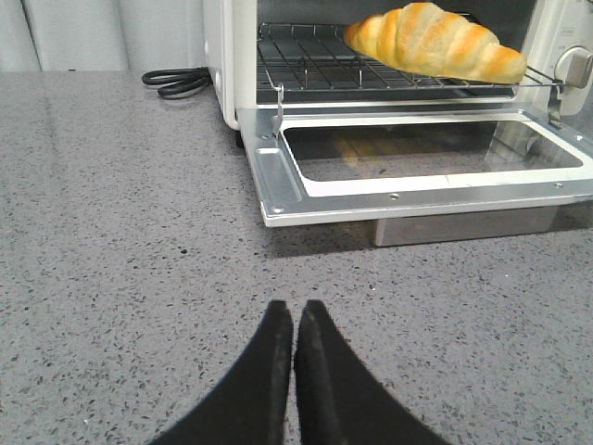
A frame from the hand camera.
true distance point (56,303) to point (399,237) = 206mm
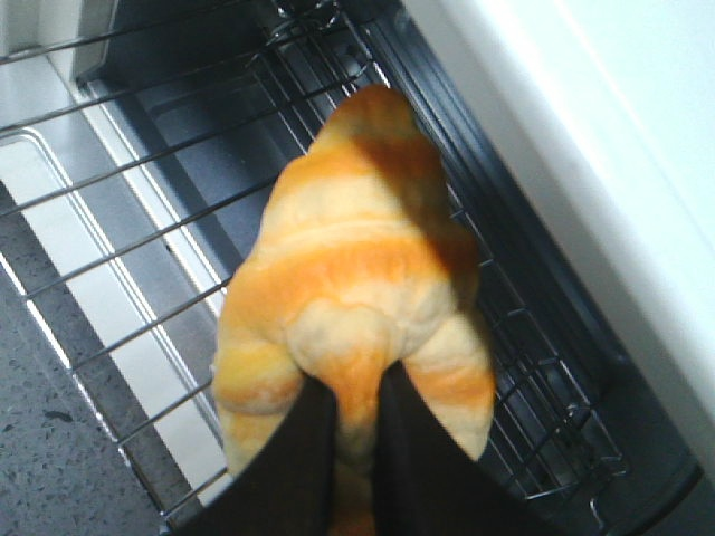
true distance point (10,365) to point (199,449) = 79mm
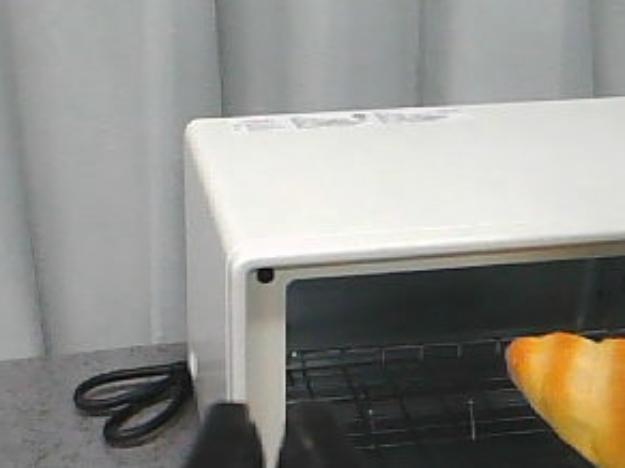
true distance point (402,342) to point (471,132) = 144mm
